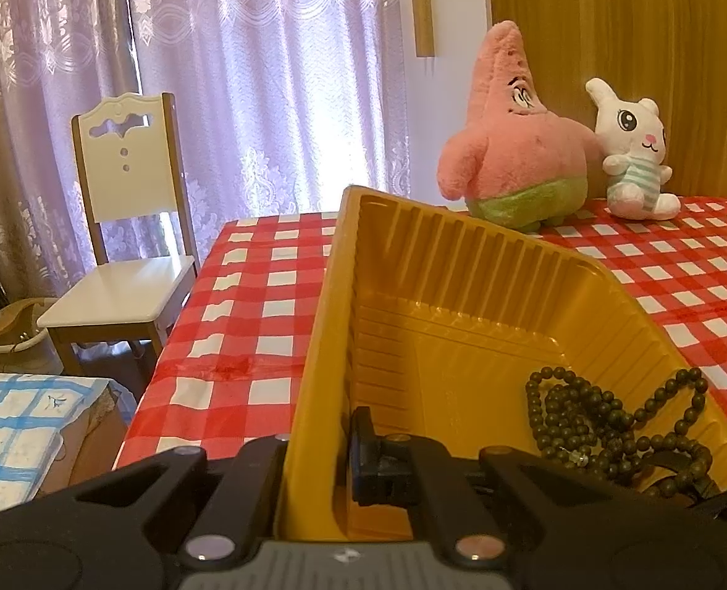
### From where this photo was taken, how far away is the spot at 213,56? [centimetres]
116.6 centimetres

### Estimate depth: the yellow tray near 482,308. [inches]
12.3 inches

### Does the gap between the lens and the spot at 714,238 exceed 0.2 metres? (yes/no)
Yes

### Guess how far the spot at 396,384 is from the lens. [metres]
0.234 metres

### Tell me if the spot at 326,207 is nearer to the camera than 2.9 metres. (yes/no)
Yes

